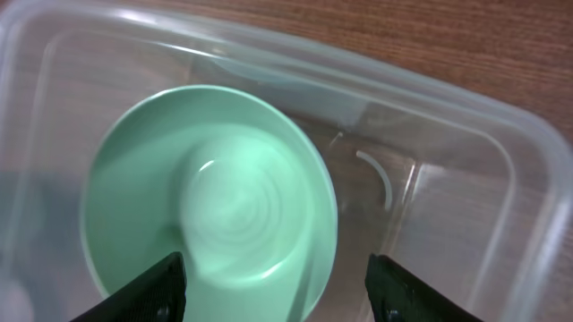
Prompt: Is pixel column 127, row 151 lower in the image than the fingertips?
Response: no

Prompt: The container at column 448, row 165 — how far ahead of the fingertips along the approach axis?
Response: 8.2 cm

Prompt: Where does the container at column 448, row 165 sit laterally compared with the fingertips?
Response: 9.6 cm right

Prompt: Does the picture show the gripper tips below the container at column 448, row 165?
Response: yes

